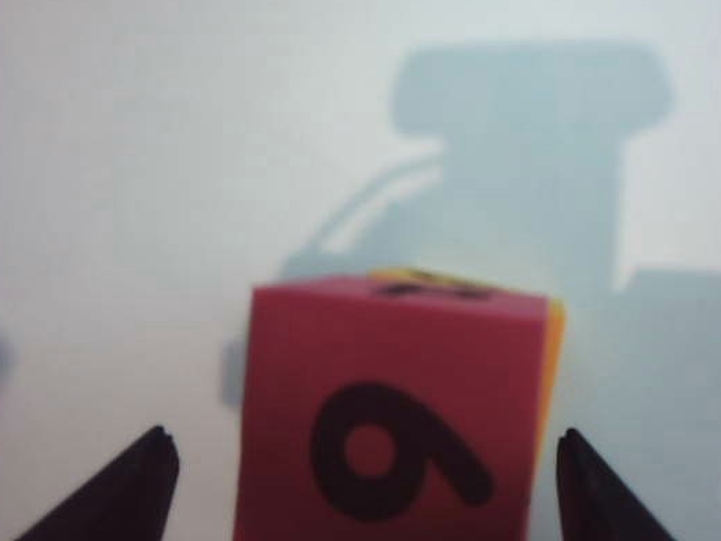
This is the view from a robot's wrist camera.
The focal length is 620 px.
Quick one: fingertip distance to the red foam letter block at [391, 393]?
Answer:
0.9 centimetres
